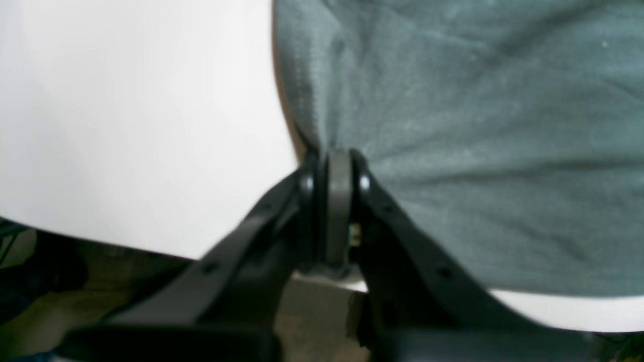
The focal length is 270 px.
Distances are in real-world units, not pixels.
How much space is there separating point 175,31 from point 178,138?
4.4 centimetres

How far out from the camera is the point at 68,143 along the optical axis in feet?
0.371

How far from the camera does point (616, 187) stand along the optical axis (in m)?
0.143

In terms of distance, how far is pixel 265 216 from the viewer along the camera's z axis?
0.267 ft

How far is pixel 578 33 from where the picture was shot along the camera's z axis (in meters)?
0.138

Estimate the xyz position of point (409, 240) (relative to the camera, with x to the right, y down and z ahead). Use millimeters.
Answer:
(22, 15, 73)

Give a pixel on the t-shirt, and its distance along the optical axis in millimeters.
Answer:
(478,150), 136 millimeters

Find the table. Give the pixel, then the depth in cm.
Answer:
(125, 125), 11.4 cm

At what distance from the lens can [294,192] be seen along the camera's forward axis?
0.096m

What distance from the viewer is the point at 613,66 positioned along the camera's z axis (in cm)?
13.9

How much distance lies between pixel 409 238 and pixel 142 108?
11.7 cm

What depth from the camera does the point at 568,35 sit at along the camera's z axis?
0.138 metres

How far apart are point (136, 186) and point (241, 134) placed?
0.051 m

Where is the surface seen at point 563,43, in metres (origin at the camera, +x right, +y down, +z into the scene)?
(0.122, -0.073, 0.139)

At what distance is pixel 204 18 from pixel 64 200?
0.323ft

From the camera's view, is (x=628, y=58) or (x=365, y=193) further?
(x=628, y=58)

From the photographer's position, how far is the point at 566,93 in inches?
5.55
